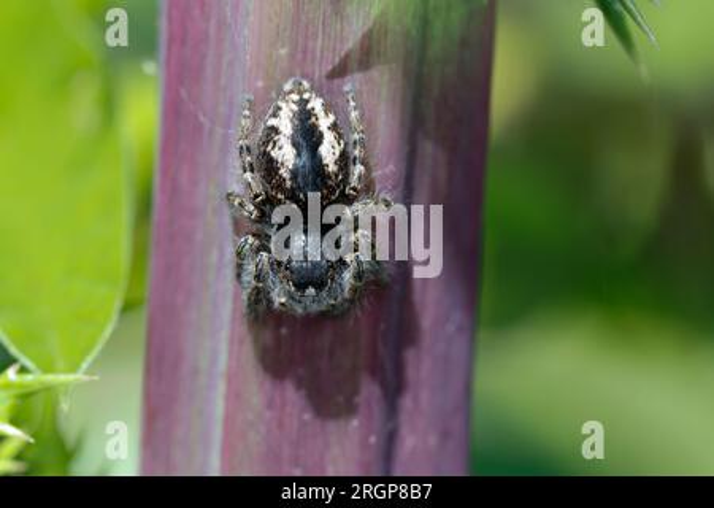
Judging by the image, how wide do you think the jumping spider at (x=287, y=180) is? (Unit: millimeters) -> Approximately 7 mm.
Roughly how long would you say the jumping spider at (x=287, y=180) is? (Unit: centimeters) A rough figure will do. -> Approximately 1 cm.
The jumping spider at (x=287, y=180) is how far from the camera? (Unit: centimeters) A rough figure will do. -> Approximately 7 cm.
